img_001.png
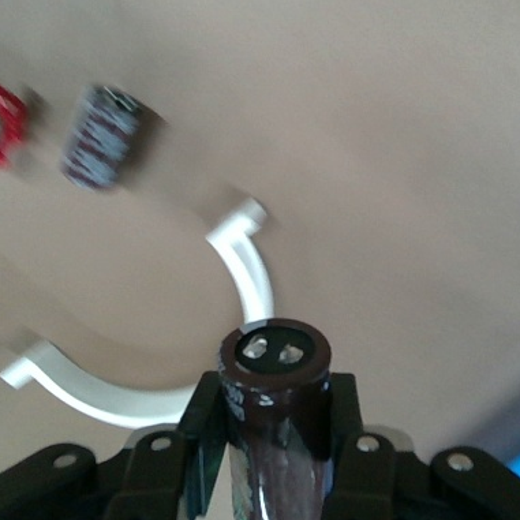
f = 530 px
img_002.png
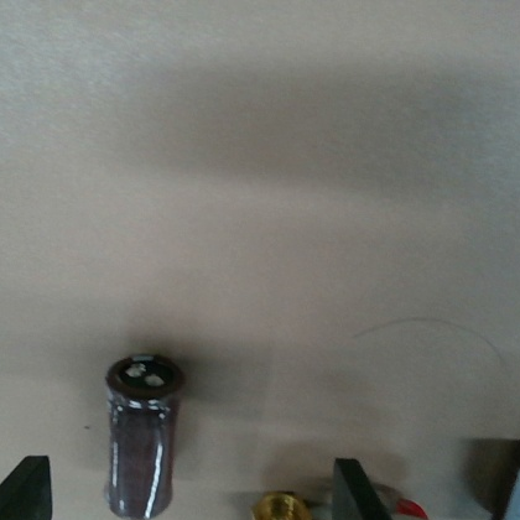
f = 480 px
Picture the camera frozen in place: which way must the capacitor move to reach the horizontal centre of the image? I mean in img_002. right
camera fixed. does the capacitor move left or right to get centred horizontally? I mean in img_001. right
